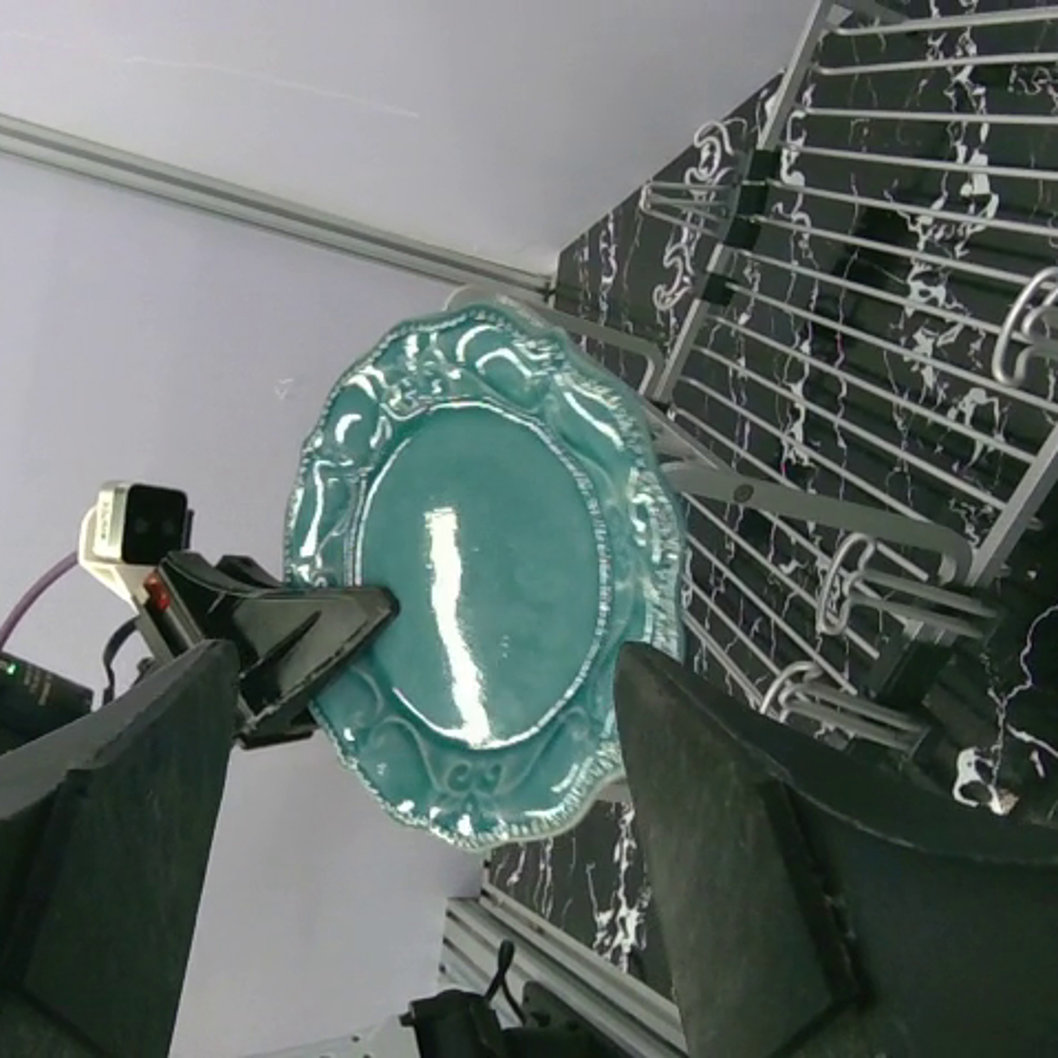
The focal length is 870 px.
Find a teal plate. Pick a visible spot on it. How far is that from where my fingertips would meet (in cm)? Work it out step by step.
Where the fingertips would meet: pixel (423, 651), depth ≈ 14.9 cm
Teal plate: pixel (481, 474), depth ≈ 34.2 cm
Forward = object depth − fingertip depth = 34.2 − 14.9 = 19.3 cm
Right of the fingertips ≈ 2.0 cm
Down from the fingertips ≈ -4.4 cm
Straight-line distance = √(forward² + right² + down²) = √(19.3² + 2.0² + (-4.4)²) = 19.9 cm
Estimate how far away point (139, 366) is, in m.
0.906
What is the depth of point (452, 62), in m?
0.702
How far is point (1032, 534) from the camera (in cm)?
41.9
